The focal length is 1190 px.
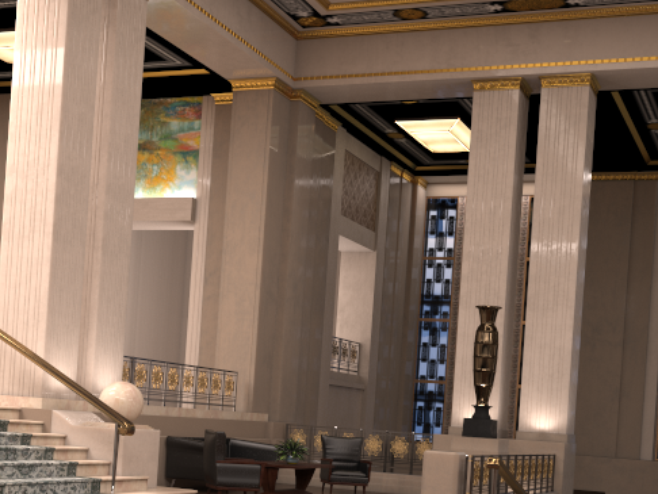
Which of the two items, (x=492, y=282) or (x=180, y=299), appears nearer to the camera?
(x=492, y=282)

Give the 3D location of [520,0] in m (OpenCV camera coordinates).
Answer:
(2.72, -3.47, 17.90)

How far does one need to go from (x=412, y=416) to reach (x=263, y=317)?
7957mm

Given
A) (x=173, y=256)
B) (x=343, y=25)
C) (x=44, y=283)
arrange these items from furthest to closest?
1. (x=173, y=256)
2. (x=343, y=25)
3. (x=44, y=283)

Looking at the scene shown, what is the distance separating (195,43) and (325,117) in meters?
3.96

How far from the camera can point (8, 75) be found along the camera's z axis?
804 inches

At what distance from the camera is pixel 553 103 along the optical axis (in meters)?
18.3

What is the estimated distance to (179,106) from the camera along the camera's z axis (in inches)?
812

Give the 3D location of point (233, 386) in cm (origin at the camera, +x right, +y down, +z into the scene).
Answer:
(-147, 214, 1829)

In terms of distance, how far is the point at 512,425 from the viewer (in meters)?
25.0

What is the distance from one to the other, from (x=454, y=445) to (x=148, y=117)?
325 inches

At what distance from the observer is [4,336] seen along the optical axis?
12674 millimetres

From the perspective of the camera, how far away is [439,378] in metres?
25.8

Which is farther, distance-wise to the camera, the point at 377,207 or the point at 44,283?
the point at 377,207

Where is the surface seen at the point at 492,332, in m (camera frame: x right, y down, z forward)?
(2.25, 1.19, 16.65)

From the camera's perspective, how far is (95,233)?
14453mm

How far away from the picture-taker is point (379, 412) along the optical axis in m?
24.3

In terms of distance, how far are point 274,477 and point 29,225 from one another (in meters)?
4.50

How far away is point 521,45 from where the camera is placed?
1843 centimetres

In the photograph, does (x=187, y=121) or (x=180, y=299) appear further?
(x=180, y=299)

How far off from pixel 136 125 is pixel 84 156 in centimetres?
129

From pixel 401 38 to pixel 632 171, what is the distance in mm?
7304

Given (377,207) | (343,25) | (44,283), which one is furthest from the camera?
(377,207)
